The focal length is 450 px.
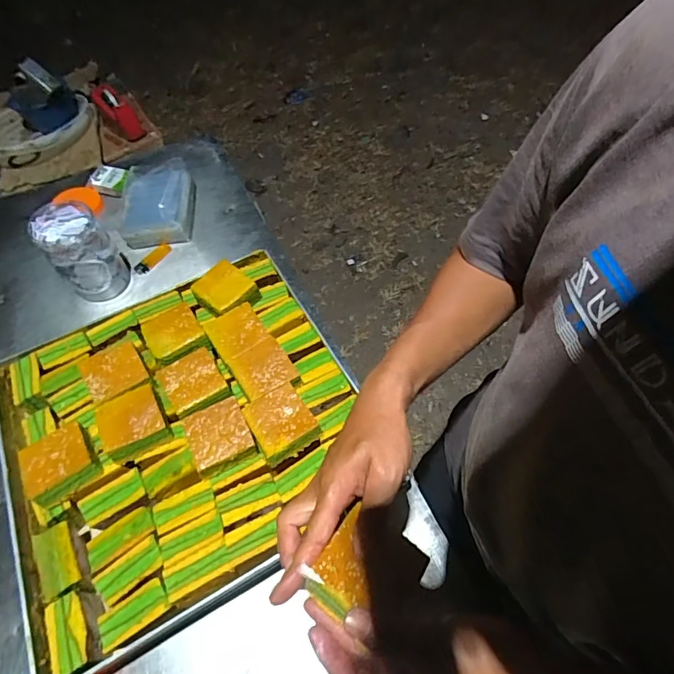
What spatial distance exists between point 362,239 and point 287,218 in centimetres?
38.3

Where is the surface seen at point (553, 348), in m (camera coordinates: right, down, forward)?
(0.143, 0.007, 0.291)

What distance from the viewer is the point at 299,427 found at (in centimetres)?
54.8

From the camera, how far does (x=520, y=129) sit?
216.7 cm

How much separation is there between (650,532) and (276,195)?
2133mm

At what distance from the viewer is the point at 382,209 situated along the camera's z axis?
6.621 feet

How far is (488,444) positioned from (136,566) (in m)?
0.41

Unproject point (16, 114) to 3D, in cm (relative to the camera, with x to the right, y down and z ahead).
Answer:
(-107.7, -74.9, 151.6)

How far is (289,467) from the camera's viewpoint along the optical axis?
0.56 metres

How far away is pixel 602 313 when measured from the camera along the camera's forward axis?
24.9 cm

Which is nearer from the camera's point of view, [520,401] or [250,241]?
[520,401]

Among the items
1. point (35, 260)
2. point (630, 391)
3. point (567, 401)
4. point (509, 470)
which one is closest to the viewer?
point (630, 391)

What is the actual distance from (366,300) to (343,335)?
0.603ft

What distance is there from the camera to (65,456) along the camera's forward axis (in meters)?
0.54

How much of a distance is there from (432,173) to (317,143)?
646 mm

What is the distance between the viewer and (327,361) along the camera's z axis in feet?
2.08

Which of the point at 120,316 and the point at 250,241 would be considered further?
the point at 250,241

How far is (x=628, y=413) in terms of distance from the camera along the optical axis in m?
0.25

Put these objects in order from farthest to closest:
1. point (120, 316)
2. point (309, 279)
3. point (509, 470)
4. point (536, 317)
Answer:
1. point (309, 279)
2. point (120, 316)
3. point (509, 470)
4. point (536, 317)

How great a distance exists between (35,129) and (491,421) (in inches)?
71.83

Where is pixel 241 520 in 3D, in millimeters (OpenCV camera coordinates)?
(-111, 216, 530)

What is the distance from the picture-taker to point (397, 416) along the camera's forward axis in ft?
1.18
